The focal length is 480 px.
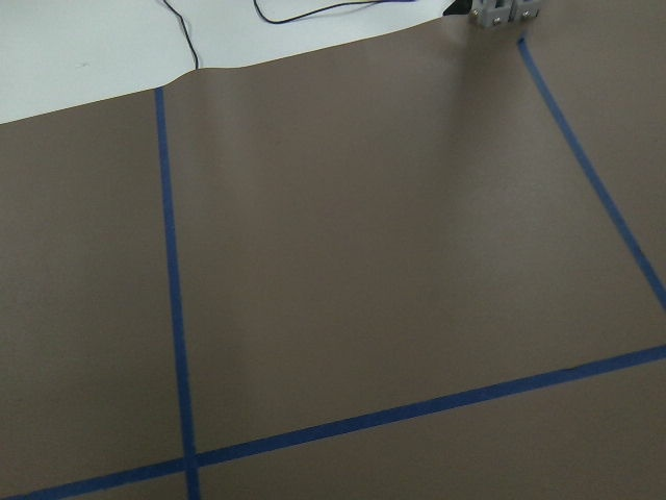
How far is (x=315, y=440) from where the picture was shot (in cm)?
37.1

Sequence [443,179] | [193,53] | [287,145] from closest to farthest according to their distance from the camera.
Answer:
[443,179] → [287,145] → [193,53]

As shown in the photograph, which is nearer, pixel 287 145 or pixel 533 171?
pixel 533 171

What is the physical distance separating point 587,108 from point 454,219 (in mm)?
176

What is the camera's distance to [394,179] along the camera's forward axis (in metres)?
0.454

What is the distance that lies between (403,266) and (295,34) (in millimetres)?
429

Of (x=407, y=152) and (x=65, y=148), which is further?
(x=65, y=148)

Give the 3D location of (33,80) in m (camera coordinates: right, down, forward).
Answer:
(-0.434, -0.249, 0.698)

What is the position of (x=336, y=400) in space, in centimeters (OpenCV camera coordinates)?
(0.2, 11.6, 38.1)

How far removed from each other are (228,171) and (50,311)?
207 millimetres

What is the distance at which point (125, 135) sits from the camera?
507 mm

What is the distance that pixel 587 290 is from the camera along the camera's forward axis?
1.295ft

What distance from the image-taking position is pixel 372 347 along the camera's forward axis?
394mm

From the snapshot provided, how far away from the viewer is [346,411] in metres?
0.377

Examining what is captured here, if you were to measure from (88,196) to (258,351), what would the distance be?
241 mm

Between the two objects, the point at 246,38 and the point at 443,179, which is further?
the point at 246,38

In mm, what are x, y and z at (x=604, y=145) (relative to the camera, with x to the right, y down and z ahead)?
(250, -99, 445)

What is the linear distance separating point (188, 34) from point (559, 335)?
63.4cm

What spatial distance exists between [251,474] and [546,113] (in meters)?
0.416

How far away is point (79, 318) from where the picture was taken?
1.415 ft

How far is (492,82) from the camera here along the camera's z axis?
48.6cm

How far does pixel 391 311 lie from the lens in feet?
1.327

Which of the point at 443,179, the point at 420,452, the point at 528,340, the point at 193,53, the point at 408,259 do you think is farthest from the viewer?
the point at 193,53
